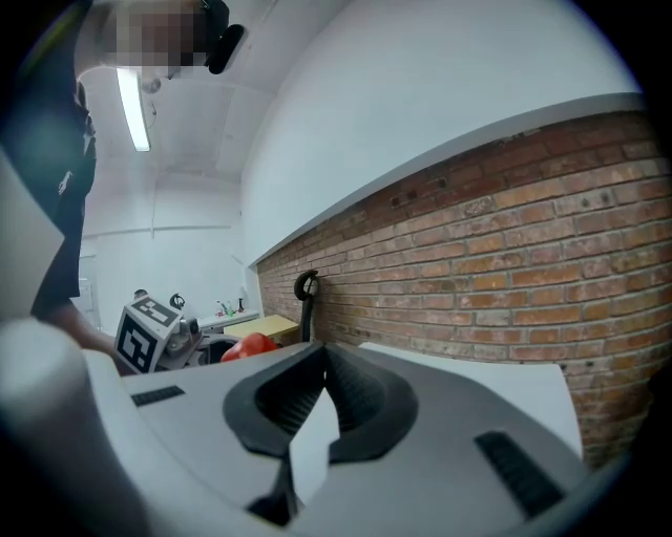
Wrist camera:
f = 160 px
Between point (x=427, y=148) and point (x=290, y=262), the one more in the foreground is point (x=427, y=148).
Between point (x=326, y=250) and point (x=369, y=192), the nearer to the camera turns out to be point (x=369, y=192).
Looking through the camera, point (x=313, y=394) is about 8.6 cm away.
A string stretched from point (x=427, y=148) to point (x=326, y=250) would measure 71.3 cm.
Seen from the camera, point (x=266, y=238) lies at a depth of 136.4 cm.
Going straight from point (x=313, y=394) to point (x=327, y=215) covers 78.4 cm.
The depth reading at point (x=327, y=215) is 79.0 cm.
